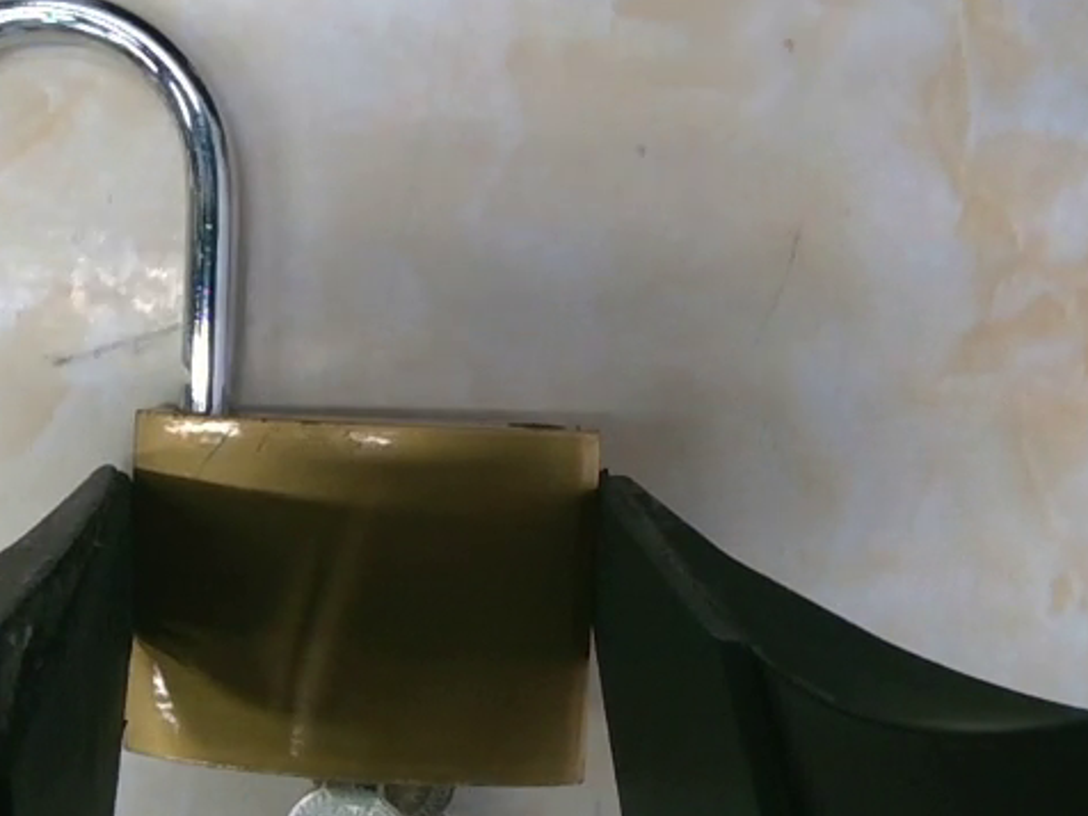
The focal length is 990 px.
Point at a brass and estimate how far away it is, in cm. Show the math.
Position in the image: (362, 549)
Edge pixels: (354, 781), (368, 422)
Size in the image = √((368 − 354)² + (781 − 422)²) = 359 px
Actual size ≈ 4.8 cm
Depth = focal length × actual size / size in the image = 990 × 4.8 / 359 = 13.2 cm
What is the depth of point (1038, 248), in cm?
15.9
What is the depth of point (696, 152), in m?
0.154
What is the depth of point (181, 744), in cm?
13.4
